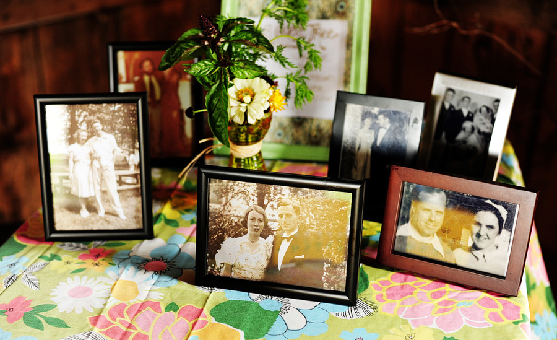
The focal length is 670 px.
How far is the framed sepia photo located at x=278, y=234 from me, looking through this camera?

About 819 millimeters.

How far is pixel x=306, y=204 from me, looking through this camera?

About 812 millimeters.

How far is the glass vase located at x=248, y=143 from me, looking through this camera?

About 926 millimeters.

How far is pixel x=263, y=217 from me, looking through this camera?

About 820 millimeters.

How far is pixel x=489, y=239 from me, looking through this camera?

About 809 millimeters.

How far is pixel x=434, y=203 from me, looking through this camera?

About 828 millimeters.

